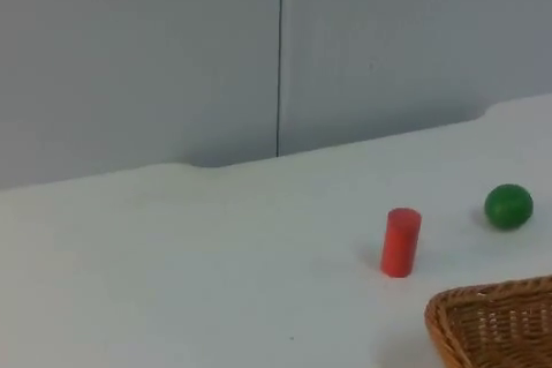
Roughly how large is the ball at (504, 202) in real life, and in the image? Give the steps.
True size ≈ 4.4 cm
Opposite edges: (492, 190), (524, 221)
Apparent size = sqrt((524 - 492)^2 + (221 - 190)^2) = 45 px
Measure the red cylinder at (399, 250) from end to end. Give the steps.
True size ≈ 6.7 cm
Opposite edges: (395, 277), (406, 208)
Apparent size = sqrt((406 - 395)^2 + (277 - 208)^2) = 70 px
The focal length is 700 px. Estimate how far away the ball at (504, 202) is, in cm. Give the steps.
Distance = focal length * true size / apparent size = 700 * 4.4 / 45 = 68.4 cm
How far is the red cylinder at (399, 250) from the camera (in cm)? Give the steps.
Distance = focal length * true size / apparent size = 700 * 6.7 / 70 = 67.0 cm
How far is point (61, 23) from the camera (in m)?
0.701
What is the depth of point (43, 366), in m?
0.577
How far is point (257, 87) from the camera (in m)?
0.810
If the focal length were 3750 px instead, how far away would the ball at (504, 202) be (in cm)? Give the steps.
Distance = focal length * true size / apparent size = 3750 * 4.4 / 45 = 366.7 cm
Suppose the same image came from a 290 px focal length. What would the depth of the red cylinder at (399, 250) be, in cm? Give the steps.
Distance = focal length * true size / apparent size = 290 * 6.7 / 70 = 27.8 cm
